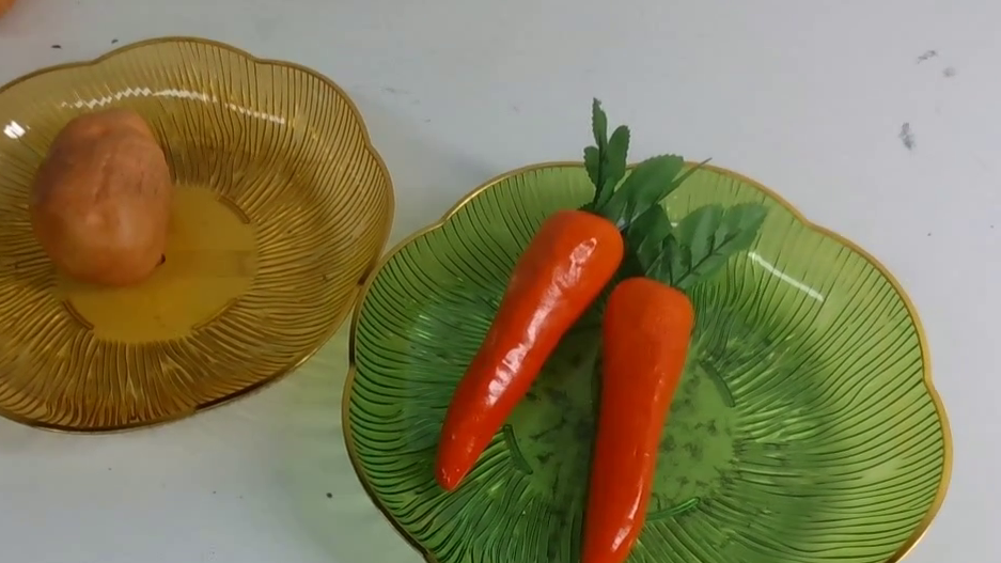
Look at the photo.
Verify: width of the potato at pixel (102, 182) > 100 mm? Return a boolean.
false

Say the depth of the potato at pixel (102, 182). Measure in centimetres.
47.0 cm

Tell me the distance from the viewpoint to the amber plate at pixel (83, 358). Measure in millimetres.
482 mm

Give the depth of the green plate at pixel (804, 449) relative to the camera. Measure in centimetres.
44.2 cm

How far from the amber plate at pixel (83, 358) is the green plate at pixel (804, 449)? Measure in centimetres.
34.5 cm

